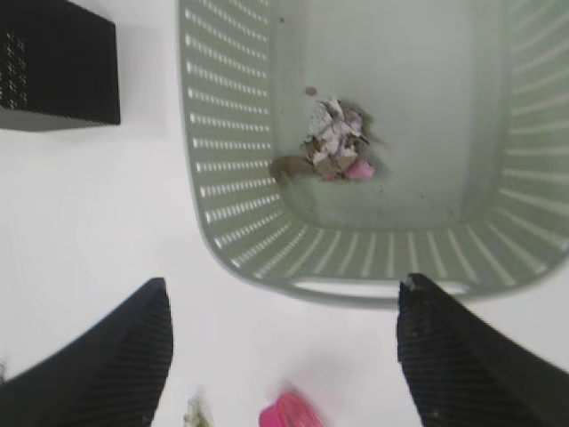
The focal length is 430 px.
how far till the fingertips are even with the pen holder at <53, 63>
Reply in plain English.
Close to 0.153 metres.
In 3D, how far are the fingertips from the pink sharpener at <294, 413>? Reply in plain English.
0.170 metres from the fingertips.
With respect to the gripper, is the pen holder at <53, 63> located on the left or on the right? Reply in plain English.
Left for the pen holder at <53, 63>.
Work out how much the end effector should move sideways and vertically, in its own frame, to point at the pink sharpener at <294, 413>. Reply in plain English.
Move the gripper 0.008 metres right and 0.149 metres down.
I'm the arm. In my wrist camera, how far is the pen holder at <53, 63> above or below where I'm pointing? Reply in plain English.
Just 0.040 metres up.
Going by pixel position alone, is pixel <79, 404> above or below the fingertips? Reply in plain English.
In the image, pixel <79, 404> is below the fingertips.
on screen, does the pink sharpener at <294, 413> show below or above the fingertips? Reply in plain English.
In the camera image, the pink sharpener at <294, 413> is below the fingertips.
